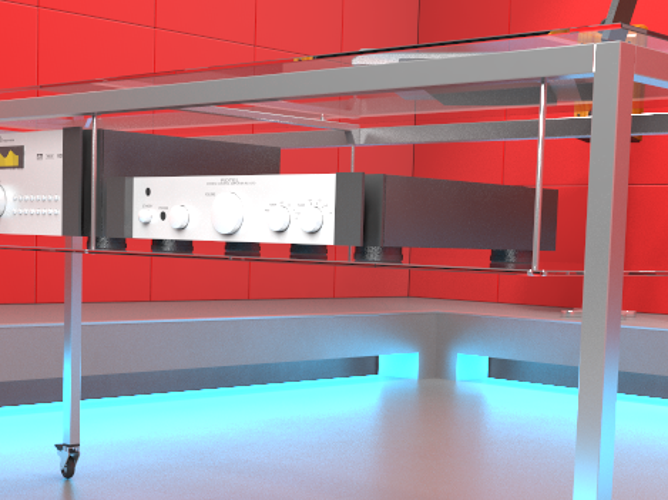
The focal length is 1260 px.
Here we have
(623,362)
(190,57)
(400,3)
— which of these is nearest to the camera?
(623,362)

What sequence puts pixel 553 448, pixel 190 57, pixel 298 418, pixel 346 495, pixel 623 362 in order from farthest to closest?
1. pixel 190 57
2. pixel 623 362
3. pixel 298 418
4. pixel 553 448
5. pixel 346 495

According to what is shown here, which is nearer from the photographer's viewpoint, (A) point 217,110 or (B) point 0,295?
(A) point 217,110

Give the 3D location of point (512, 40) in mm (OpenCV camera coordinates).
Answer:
(160, -187, 1159)

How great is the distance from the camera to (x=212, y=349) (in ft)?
12.7

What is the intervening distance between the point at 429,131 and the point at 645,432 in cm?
185

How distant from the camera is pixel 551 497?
2.50 metres

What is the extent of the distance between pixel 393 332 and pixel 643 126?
2891 mm

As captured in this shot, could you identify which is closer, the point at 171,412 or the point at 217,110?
the point at 217,110

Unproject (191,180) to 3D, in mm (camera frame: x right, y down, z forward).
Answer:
(-170, -82, 1520)

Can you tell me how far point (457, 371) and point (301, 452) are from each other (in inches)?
68.7

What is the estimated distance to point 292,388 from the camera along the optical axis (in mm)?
4226

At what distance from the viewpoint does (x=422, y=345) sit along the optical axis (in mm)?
4616

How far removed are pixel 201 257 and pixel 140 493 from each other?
3.58 ft

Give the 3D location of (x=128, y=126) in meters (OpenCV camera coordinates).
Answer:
(-0.35, -0.21, 2.19)

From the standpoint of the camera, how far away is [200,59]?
486 centimetres

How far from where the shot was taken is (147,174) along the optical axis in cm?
174

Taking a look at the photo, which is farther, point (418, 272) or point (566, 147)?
point (418, 272)

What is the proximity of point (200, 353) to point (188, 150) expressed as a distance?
6.91 ft

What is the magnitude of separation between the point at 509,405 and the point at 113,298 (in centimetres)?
152

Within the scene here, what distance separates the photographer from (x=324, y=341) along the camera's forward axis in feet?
13.9

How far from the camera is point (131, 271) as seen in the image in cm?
464

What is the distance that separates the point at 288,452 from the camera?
2944 mm
